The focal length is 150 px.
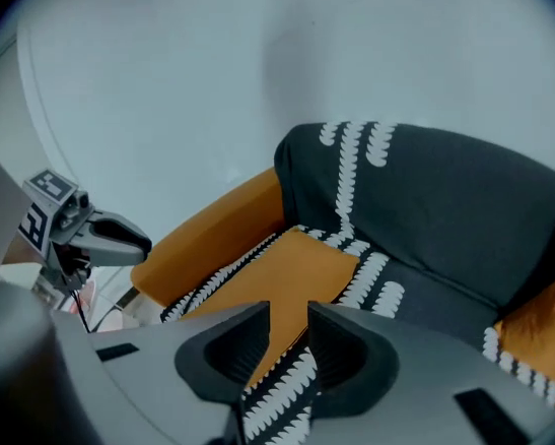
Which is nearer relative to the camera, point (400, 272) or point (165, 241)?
point (400, 272)

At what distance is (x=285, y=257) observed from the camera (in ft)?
0.96

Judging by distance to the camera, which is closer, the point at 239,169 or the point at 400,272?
the point at 400,272

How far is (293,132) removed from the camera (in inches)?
16.56

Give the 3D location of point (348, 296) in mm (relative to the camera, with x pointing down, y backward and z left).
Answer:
(156, -285, -149)

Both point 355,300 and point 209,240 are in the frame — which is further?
point 209,240

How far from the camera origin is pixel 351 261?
0.27 m

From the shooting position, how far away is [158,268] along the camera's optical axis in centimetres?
34.1

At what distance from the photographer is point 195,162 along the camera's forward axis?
37.61 inches

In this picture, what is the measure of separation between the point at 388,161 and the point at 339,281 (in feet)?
0.81

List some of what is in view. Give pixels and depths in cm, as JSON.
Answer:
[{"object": "cushion", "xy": [306, 264], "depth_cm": 27.3}]

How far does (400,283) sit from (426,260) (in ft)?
0.25

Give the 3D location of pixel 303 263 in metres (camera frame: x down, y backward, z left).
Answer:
(0.076, -0.276, -0.049)

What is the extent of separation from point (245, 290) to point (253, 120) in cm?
62.2

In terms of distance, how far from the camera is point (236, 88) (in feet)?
1.70

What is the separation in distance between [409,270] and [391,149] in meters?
0.27

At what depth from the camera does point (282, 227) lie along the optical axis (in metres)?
0.55

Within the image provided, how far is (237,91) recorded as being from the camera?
52.6 cm
